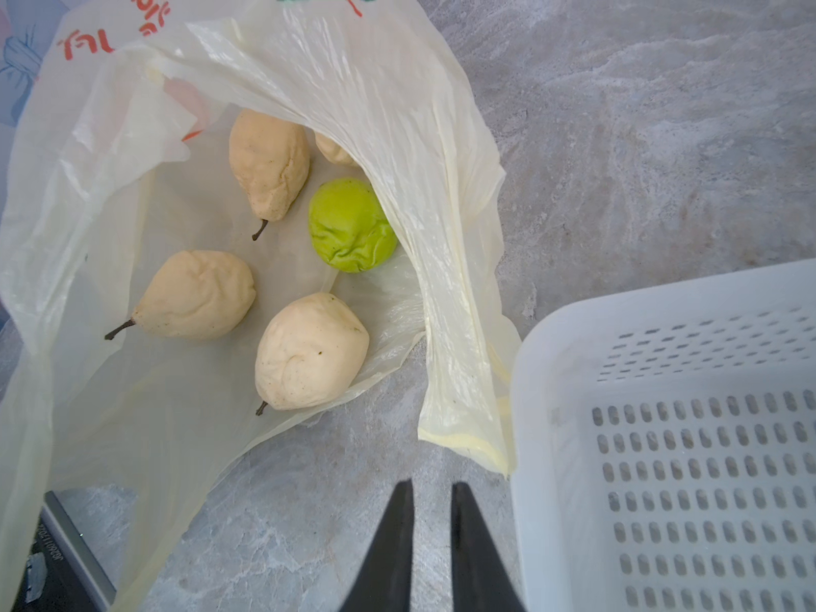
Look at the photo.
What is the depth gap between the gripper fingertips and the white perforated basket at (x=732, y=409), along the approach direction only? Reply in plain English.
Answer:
It's 0.105m.
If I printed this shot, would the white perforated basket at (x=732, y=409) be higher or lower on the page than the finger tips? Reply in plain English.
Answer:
The white perforated basket at (x=732, y=409) is higher in the shot.
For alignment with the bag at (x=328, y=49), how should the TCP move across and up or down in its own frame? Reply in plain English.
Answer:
Go 0.049m left and 0.114m up.
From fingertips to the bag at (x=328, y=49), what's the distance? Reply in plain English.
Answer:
The fingertips are 0.170m from the bag at (x=328, y=49).
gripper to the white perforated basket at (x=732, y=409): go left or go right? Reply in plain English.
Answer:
Looks like right.
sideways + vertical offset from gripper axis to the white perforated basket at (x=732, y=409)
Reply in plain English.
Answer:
The gripper should go 0.185m right and 0.062m down.
